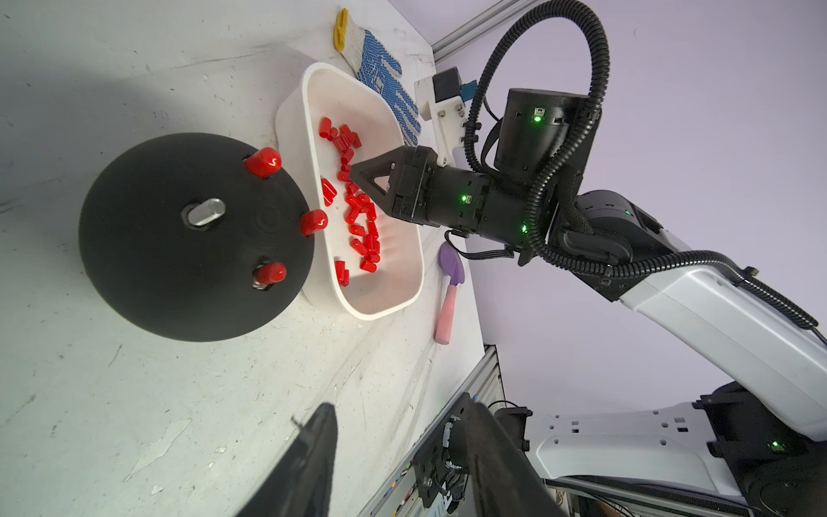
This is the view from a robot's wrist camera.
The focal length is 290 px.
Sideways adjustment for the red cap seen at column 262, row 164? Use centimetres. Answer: left by 7.6
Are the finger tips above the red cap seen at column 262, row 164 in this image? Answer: no
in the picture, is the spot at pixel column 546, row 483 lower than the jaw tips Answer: yes
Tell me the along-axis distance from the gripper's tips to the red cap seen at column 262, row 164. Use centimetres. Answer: 9.4
